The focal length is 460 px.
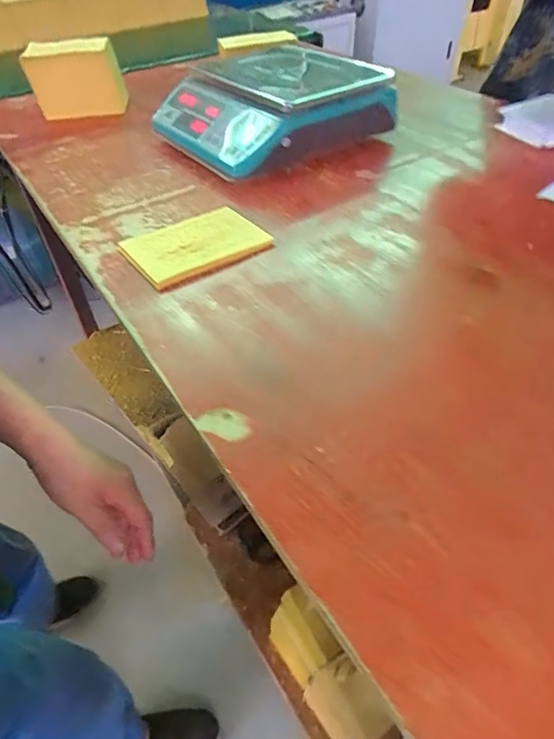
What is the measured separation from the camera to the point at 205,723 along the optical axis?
936 millimetres

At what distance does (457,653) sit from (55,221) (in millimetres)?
670

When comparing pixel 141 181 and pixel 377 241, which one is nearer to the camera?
pixel 377 241

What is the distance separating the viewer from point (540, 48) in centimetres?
91.8

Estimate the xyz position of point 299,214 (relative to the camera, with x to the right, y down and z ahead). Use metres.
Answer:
(0.031, -0.213, 0.629)

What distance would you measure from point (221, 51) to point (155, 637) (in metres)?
1.306

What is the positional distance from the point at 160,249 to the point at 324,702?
66.9 cm

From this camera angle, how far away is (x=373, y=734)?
0.477 metres

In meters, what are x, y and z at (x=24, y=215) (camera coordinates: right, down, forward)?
(-0.808, -0.493, 1.470)

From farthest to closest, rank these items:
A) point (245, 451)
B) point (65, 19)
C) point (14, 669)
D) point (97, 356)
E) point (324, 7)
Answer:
1. point (324, 7)
2. point (65, 19)
3. point (97, 356)
4. point (14, 669)
5. point (245, 451)

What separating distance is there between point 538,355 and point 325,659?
0.426 m

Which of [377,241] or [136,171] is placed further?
[136,171]

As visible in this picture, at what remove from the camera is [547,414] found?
1.263 feet

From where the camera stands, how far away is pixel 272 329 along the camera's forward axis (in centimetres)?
47.2

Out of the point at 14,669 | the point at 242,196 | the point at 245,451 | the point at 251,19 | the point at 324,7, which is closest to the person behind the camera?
the point at 245,451

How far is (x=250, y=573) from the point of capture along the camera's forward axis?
2.711 ft

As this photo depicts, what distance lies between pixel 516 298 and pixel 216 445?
363 mm

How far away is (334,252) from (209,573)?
907 millimetres

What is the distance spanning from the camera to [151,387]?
1.096 m

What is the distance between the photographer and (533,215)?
2.061ft

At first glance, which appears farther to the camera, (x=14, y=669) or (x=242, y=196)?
(x=242, y=196)

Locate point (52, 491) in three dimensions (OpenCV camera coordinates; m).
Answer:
(-0.190, 0.103, 0.390)

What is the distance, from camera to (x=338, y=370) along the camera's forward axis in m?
0.439
